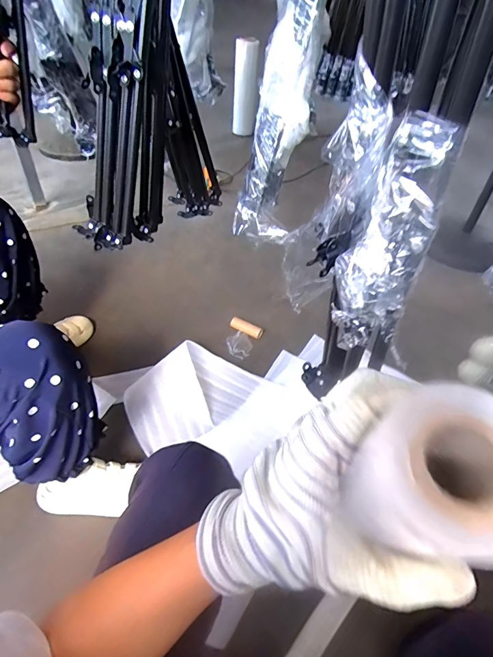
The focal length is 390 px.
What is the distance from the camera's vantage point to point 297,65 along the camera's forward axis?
0.530m

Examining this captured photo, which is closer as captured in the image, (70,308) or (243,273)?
(70,308)

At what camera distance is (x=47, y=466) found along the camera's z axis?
61.5cm

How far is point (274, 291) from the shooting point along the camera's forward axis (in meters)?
1.357

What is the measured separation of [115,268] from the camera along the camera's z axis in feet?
4.427

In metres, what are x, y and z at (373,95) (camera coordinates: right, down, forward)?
(0.067, -0.123, 0.204)

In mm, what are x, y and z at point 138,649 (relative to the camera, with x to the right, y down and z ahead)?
(-69, 207, 250)

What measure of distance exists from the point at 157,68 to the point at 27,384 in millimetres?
409

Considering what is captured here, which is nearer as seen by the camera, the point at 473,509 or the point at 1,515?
the point at 473,509

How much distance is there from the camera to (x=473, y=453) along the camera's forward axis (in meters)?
0.124

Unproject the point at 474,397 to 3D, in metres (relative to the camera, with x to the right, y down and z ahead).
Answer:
(0.077, 0.023, 0.131)

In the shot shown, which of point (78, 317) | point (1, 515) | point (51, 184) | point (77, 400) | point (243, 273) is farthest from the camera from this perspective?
point (51, 184)

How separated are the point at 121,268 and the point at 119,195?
101.1 centimetres

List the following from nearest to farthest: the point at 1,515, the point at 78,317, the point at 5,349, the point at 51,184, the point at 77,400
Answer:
the point at 5,349
the point at 77,400
the point at 1,515
the point at 78,317
the point at 51,184

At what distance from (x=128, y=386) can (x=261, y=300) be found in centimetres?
54.9

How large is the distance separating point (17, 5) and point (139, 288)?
87.0cm

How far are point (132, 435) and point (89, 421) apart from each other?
12.56 inches

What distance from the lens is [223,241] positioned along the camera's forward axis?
145.0 centimetres

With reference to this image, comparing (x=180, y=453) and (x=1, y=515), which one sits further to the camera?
(x=1, y=515)

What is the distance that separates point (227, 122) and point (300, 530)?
239.8 centimetres

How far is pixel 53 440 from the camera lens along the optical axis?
22.68 inches

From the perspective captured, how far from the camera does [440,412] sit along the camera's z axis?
12.9 centimetres

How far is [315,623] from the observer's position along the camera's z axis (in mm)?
693
